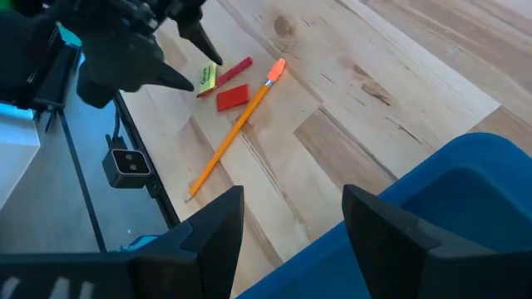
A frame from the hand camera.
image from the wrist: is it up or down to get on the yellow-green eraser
Up.
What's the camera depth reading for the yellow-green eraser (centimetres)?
33.9 cm.
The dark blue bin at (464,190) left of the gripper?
No.
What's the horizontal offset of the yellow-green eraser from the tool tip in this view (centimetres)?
Left by 9.0 cm.
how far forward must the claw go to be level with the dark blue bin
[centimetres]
7.7 cm.
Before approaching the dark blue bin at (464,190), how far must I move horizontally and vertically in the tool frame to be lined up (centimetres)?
Right by 13.0 cm / down by 4.0 cm.
